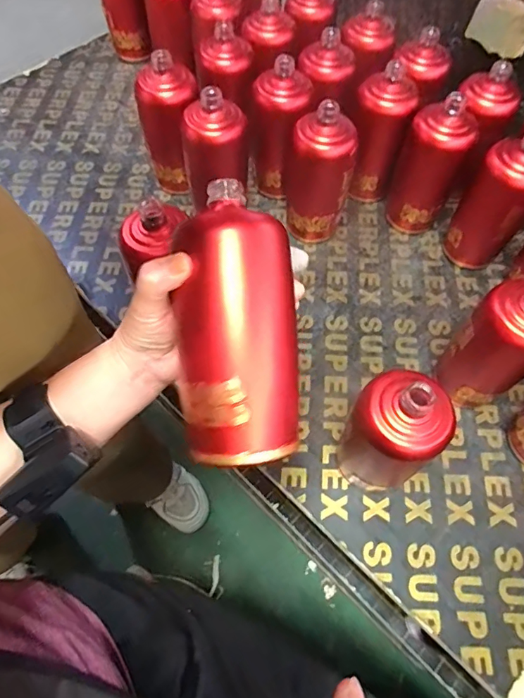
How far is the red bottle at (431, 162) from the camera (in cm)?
63.4
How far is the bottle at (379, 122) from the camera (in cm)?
65.3
